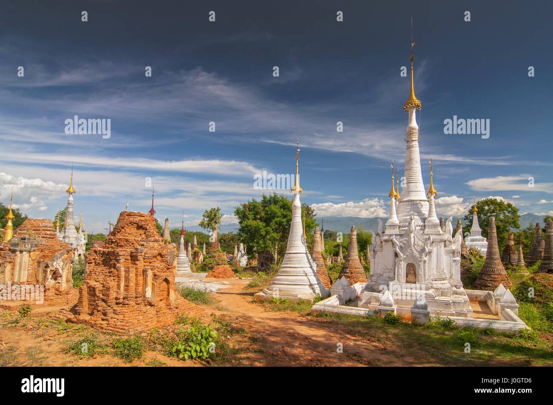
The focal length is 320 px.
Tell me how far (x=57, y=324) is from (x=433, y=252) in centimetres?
2028

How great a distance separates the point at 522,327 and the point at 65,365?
18.0 meters

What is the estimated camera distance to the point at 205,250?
206 ft

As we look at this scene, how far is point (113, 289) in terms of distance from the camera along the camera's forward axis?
40.1 feet

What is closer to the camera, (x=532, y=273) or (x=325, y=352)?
(x=325, y=352)

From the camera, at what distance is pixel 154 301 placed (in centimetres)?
1268

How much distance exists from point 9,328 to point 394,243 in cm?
1989

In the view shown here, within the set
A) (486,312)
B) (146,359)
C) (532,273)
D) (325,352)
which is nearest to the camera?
(146,359)

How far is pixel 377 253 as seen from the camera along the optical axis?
74.7 ft

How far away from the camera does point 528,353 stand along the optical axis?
39.7 ft

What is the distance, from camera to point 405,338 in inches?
552

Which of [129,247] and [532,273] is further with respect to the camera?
[532,273]

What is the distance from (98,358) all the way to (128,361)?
3.28 feet

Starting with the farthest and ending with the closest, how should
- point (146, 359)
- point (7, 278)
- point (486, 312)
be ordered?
point (486, 312), point (7, 278), point (146, 359)

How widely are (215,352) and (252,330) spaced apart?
3.27 m

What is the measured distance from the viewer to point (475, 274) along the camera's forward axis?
27.5m

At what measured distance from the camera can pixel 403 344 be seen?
43.1ft

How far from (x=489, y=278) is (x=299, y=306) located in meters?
15.2

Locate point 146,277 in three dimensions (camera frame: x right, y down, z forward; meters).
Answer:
(-5.21, 3.00, 12.78)

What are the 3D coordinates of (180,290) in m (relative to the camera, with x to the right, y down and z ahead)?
(-6.38, 5.86, 21.23)

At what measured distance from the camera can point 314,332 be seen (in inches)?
566

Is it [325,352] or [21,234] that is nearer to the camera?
[325,352]

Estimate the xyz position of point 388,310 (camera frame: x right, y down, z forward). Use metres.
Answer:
(6.07, 5.87, 17.34)
